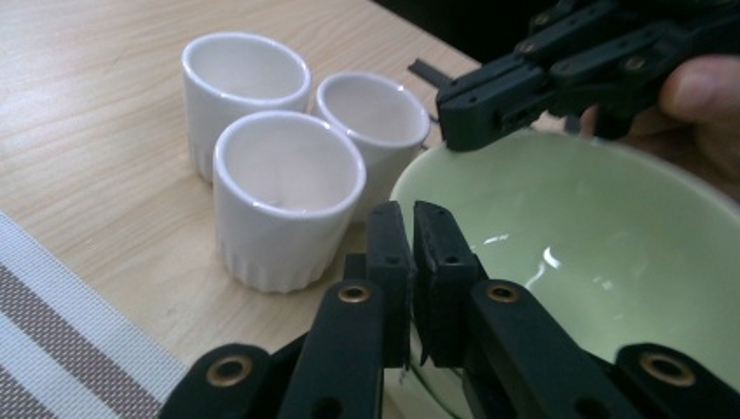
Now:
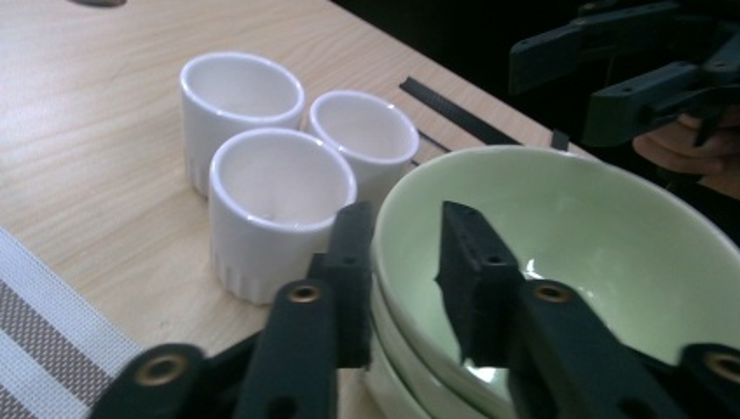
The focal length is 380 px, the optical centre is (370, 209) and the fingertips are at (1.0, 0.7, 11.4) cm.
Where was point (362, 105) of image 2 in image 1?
[370, 87]
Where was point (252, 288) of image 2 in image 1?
[259, 276]
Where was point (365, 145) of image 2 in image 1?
[374, 128]
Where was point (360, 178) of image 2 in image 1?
[369, 162]
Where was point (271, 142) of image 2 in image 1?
[277, 125]
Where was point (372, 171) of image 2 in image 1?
[381, 155]
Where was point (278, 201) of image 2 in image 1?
[285, 187]
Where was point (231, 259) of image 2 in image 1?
[237, 246]
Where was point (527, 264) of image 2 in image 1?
[544, 252]
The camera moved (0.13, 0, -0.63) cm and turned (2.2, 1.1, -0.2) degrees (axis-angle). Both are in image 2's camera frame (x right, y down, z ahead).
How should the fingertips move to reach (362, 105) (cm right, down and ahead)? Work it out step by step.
Same point in image 1: (370, 87)
Lens distortion: small
Without the rotation = (370, 87) rotated by (-2.2, -1.1, 0.2) degrees = (363, 103)
Disparity in y = 103 - 105 = -2 px, too small to triangulate
Depth ≈ 23.1 cm
Right of the camera = (x - centre x) · depth / focal length = (362 - 370) · 23.1 / 380 = -0.5 cm
Down from the camera = (y - centre y) · depth / focal length = (105 - 209) · 23.1 / 380 = -6.3 cm
From the fingertips = (right, down, depth) - fingertips = (-0.5, -6.3, 23.1) - (1.0, 0.7, 11.4) = (-1.5, -7.0, 11.7) cm
If I closed now, would that point be between the fingertips? no
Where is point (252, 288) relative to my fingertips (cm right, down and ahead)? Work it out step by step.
Same point in image 1: (259, 276)
Lens distortion: small
Without the rotation = (259, 276) rotated by (-2.2, -1.1, 0.2) degrees = (250, 291)
Disparity in y = 291 - 288 = 3 px, too small to triangulate
Depth ≈ 18.1 cm
Right of the camera = (x - centre x) · depth / focal length = (252 - 370) · 18.1 / 380 = -5.6 cm
Down from the camera = (y - centre y) · depth / focal length = (288 - 209) · 18.1 / 380 = 3.8 cm
From the fingertips = (right, down, depth) - fingertips = (-5.6, 3.8, 18.1) - (1.0, 0.7, 11.4) = (-6.6, 3.1, 6.7) cm
If I closed now, would that point be between the fingertips? no
